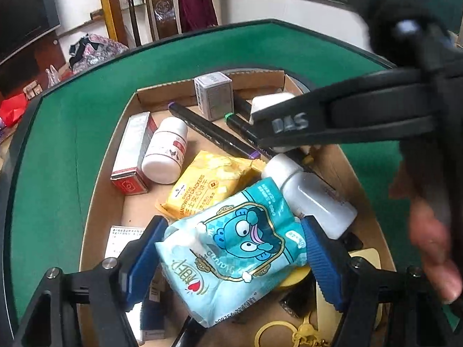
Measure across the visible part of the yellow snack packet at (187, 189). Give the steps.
True size ~ 8.0 cm
Opposite edges: (156, 207), (242, 158)
Size in the image = sqrt((242 - 156)**2 + (207 - 158)**2) = 99 px
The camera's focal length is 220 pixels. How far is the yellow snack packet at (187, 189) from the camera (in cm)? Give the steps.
Distance = focal length * true size / size in the image = 220 * 8.0 / 99 = 17.8 cm
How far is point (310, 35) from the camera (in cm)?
53.6
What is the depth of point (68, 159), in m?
0.217
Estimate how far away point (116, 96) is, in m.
0.316
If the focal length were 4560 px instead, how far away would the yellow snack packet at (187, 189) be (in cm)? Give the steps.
Distance = focal length * true size / size in the image = 4560 * 8.0 / 99 = 368.5 cm
